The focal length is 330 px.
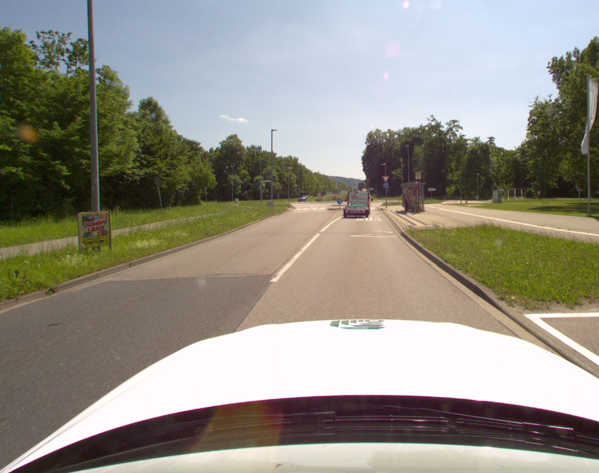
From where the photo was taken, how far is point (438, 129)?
68.7m

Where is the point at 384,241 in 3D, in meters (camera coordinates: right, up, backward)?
(2.98, -0.18, -11.19)

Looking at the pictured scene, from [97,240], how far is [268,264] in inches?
186

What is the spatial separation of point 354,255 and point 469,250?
2831 mm

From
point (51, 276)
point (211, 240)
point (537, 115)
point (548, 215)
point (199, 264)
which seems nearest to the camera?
point (51, 276)

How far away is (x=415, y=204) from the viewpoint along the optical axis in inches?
930

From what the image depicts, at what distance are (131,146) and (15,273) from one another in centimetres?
2011

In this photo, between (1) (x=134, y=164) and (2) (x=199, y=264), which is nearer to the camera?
(2) (x=199, y=264)

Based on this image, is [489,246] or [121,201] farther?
[121,201]

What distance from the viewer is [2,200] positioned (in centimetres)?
1940

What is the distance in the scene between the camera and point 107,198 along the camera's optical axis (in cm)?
3086

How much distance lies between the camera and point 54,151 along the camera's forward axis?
844 inches

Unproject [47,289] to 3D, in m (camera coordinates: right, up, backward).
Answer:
(-4.21, -0.83, -6.63)

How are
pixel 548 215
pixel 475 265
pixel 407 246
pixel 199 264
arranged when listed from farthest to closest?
pixel 548 215 > pixel 407 246 > pixel 199 264 > pixel 475 265

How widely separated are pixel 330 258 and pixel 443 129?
243ft

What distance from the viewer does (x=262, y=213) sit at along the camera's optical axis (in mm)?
28517

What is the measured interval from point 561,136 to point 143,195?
34.1 m

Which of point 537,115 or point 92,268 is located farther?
point 537,115

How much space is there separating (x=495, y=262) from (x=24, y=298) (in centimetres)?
802

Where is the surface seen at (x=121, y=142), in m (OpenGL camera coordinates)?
(-11.90, 6.51, -24.35)

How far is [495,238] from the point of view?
30.1 ft

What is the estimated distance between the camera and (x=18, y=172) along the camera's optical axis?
18.7 m

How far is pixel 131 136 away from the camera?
24.4 m
